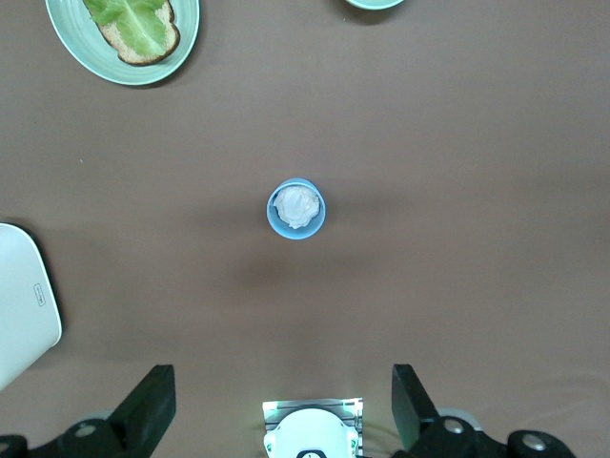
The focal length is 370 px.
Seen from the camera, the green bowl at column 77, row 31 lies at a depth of 50 centimeters.
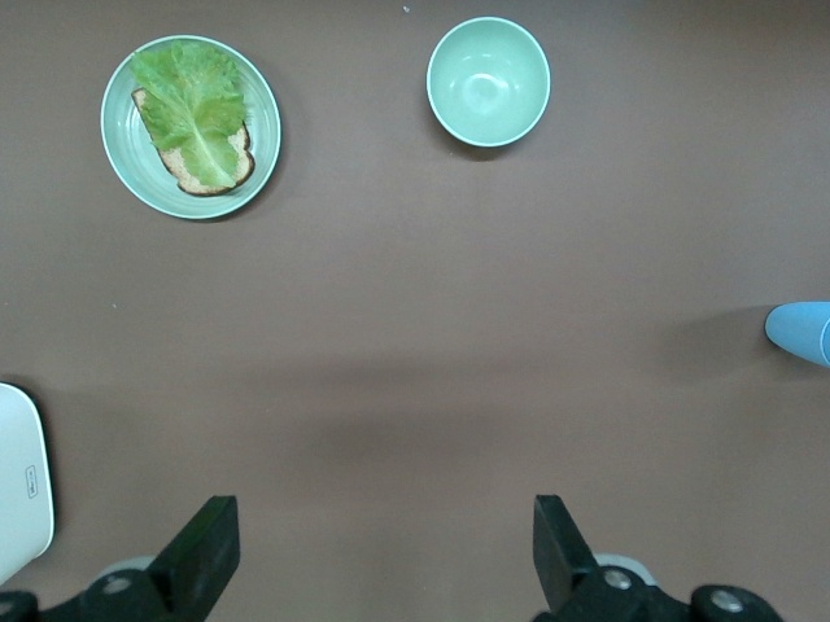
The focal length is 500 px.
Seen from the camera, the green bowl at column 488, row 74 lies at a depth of 57 centimeters.
